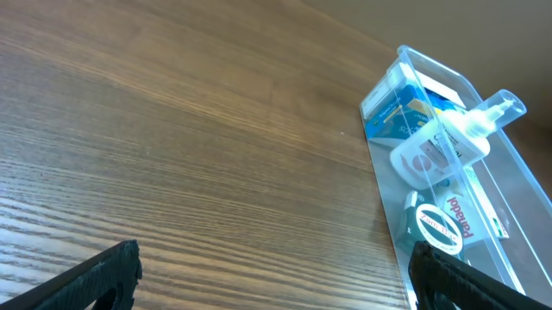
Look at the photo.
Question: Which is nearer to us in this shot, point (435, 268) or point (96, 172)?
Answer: point (435, 268)

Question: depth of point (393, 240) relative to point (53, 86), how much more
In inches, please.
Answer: about 2.5 inches

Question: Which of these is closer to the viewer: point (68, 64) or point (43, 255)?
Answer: point (43, 255)

